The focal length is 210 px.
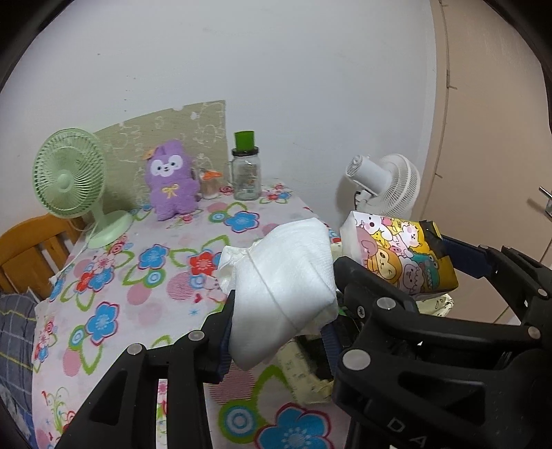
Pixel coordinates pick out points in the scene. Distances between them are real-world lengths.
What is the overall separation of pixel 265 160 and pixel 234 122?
170mm

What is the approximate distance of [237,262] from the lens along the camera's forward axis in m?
0.111

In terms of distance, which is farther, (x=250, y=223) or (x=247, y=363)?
(x=250, y=223)

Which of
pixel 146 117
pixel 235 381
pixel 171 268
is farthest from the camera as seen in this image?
pixel 146 117

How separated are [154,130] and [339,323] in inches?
26.19

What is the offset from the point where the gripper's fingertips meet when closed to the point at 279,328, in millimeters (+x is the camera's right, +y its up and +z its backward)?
(1, 1, 52)

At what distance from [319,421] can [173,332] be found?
0.759ft

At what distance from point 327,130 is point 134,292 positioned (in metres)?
0.772

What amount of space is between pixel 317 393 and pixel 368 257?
109 millimetres

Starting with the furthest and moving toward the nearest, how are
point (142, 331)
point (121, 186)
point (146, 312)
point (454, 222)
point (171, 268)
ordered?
point (454, 222) → point (121, 186) → point (171, 268) → point (146, 312) → point (142, 331)

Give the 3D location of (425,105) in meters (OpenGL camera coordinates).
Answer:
(0.779, 0.718, -0.742)

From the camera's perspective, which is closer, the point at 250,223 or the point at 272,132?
the point at 250,223

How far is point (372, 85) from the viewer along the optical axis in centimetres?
62.7

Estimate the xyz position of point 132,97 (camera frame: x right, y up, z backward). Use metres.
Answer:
(-0.414, 0.411, -0.390)

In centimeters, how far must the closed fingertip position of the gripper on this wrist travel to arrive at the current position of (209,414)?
19.0

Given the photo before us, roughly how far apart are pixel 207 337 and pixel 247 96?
66.8 cm

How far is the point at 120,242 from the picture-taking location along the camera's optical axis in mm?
435

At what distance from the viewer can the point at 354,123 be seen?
0.710 m

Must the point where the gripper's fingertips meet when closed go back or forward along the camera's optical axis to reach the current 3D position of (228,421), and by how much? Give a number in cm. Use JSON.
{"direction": "forward", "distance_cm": 4.2}

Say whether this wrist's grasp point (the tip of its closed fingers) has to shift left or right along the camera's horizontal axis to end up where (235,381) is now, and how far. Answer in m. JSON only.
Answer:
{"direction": "left", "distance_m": 0.052}

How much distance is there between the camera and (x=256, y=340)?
0.077 metres

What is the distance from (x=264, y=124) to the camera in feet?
1.993

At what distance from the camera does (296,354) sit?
15.5 centimetres

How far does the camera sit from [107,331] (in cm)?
24.5

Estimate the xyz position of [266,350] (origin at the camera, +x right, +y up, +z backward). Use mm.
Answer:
(-5, -43, -76)

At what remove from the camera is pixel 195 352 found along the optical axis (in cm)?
6.3

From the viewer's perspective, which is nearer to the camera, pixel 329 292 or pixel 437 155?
pixel 329 292
